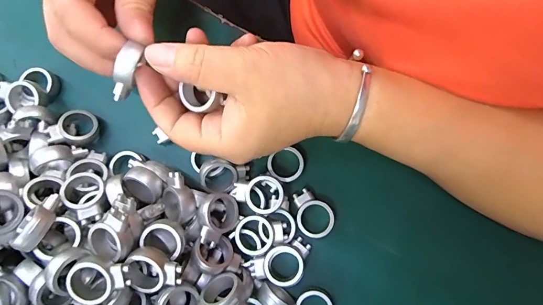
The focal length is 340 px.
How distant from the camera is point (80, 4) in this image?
0.579 feet

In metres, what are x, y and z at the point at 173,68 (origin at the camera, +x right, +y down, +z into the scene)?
(-0.051, -0.044, 0.177)

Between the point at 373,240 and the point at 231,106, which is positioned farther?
the point at 373,240

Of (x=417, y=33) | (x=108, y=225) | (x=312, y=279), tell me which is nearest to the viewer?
(x=417, y=33)

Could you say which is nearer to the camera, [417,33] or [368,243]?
[417,33]

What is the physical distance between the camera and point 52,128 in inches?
9.43

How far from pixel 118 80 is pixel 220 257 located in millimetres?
128

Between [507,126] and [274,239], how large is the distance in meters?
0.15

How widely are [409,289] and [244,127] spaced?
0.17m

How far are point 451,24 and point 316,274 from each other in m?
0.17

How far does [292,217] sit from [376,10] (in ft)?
0.46

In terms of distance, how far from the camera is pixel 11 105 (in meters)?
0.25

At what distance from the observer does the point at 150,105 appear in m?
0.20

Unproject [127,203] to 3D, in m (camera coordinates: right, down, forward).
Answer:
(-0.087, 0.030, 0.206)

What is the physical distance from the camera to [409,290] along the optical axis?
239 mm

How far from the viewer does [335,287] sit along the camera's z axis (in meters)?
0.24

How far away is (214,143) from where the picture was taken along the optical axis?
187mm

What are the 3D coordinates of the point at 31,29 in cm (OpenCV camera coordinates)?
(-19.4, -9.9, 27.6)

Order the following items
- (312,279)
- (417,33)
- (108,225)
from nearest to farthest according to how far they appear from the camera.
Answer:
(417,33) < (108,225) < (312,279)

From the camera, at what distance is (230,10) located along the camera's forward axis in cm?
39.7

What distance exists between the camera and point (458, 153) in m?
0.19

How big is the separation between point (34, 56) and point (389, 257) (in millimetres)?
309

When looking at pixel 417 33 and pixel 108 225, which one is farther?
pixel 108 225
